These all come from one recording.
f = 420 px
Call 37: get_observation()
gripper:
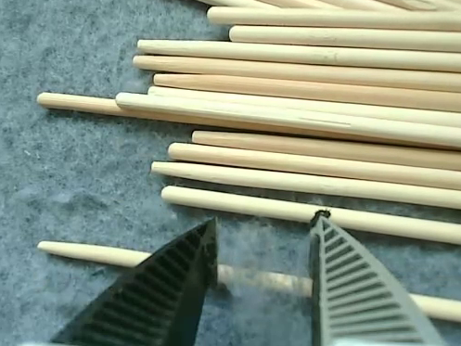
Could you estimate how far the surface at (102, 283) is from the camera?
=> 14.6 cm
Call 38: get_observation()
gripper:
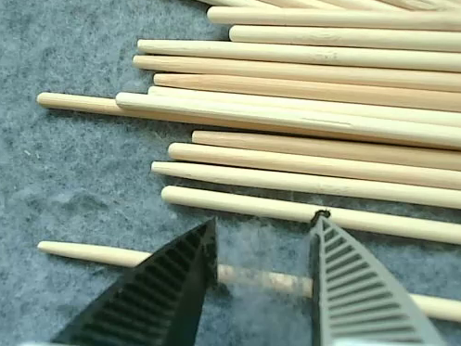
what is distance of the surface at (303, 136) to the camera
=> 13.5 cm
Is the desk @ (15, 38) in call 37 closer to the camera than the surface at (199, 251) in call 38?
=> no
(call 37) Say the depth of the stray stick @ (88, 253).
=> 14.6 cm
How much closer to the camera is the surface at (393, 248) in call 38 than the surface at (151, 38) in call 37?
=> 2.3 cm
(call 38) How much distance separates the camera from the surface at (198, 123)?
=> 14.4 cm
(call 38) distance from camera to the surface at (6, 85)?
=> 16.1 cm
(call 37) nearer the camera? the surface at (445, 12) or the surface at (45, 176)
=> the surface at (445, 12)
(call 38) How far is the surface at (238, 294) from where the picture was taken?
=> 13.7 cm
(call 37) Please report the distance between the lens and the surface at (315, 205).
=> 13.2 cm
